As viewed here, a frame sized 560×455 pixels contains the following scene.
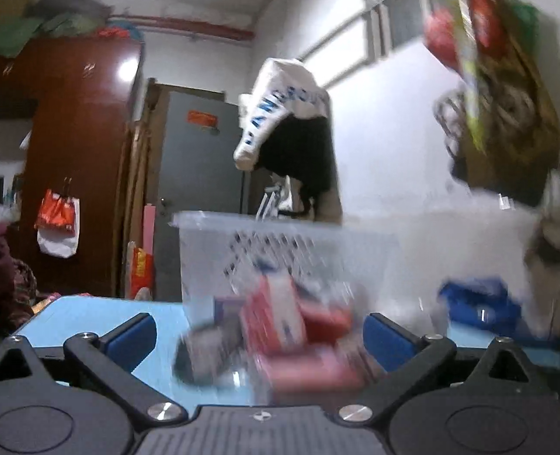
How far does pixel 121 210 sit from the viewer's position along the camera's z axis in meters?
2.382

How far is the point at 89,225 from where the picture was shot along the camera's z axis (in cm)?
210.1

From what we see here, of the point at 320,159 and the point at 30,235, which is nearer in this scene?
the point at 320,159

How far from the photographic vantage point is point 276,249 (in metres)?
0.343

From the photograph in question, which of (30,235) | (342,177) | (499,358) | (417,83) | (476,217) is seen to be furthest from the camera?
(30,235)

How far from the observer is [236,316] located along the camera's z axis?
0.938 ft

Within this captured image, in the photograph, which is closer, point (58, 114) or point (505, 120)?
point (505, 120)

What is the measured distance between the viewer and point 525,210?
0.661 metres

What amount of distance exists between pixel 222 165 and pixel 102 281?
1.452 meters

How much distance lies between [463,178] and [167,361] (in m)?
0.712

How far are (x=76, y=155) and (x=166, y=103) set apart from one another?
98.5 cm

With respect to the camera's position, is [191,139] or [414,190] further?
[191,139]

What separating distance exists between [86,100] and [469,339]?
2.692 m

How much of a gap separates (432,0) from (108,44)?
7.810 ft

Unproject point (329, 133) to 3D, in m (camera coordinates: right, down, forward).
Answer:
(0.257, -0.479, 1.589)

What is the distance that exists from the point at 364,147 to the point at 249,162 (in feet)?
1.658

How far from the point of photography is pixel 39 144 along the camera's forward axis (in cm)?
191.9

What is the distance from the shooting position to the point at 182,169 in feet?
8.910

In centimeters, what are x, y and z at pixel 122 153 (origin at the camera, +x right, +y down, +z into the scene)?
(-121.3, -59.3, 226.6)

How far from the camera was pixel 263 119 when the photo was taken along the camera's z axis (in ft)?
4.399

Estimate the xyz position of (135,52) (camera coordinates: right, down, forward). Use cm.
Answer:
(-116.1, -146.6, 218.6)

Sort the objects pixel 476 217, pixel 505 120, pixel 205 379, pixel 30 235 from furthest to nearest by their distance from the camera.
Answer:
pixel 30 235
pixel 476 217
pixel 505 120
pixel 205 379

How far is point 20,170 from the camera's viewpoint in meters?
2.194
